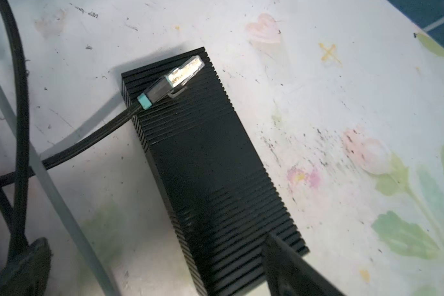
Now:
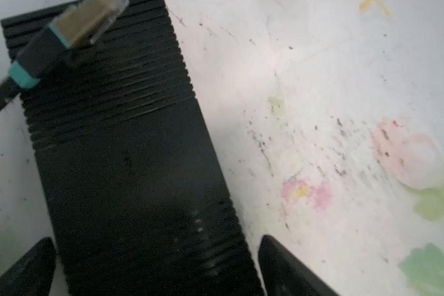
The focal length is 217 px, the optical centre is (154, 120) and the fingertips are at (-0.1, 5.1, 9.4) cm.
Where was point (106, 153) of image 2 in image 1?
[189, 145]
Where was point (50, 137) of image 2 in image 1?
[156, 136]
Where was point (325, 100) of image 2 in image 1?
[307, 117]
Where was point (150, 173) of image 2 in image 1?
[217, 156]
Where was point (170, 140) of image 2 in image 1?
[221, 137]
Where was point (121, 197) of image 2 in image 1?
[200, 170]
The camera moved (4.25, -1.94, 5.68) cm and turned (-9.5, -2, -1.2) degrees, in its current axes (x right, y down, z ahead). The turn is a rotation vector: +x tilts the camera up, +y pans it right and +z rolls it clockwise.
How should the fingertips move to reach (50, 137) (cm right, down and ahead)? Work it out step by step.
In image 1: (156, 136)
Lens distortion: small
With the camera's turn undone = (156, 136) rotated by (9.5, 2, 1.2) degrees = (164, 100)
Shift in x = 164 - 50 = 114 px
Pixels from centre = 164 - 154 = 10 px
Depth = (focal length * move right - pixels from centre * move ahead) / shift = (217 * 4.25 - 10 * 5.68) / 114 = (922.25 - 56.8) / 114 = 865.45 / 114 = 7.6 cm
Right of the camera = (x - centre x) * depth / focal length = (50 - 154) * 7.6 / 217 = -3.6 cm
Down from the camera = (y - centre y) * depth / focal length = (137 - 120) * 7.6 / 217 = 0.6 cm
From the fingertips = (right, down, depth) - fingertips = (-3.6, 0.6, 7.6) - (-0.1, 5.1, 9.4) = (-3.5, -4.5, -1.8) cm
Would the fingertips close on that exact spot? no
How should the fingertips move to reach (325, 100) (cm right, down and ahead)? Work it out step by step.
In image 1: (307, 117)
Lens distortion: small
With the camera's turn undone = (307, 117) rotated by (9.5, 2, 1.2) degrees = (322, 83)
Shift in y = 83 - 100 = -17 px
Pixels from centre = 83 - 120 = -37 px
Depth = (focal length * move down - pixels from centre * move ahead) / shift = (217 * (-1.94) - (-37) * 5.68) / (-17) = (-420.98 - (-210.16)) / (-17) = -210.82 / (-17) = 12.4 cm
Right of the camera = (x - centre x) * depth / focal length = (325 - 154) * 12.4 / 217 = 9.8 cm
Down from the camera = (y - centre y) * depth / focal length = (100 - 120) * 12.4 / 217 = -1.1 cm
From the fingertips = (right, down, depth) - fingertips = (9.8, -1.1, 12.4) - (-0.1, 5.1, 9.4) = (9.9, -6.2, 3.0) cm
Would the fingertips close on that exact spot? no
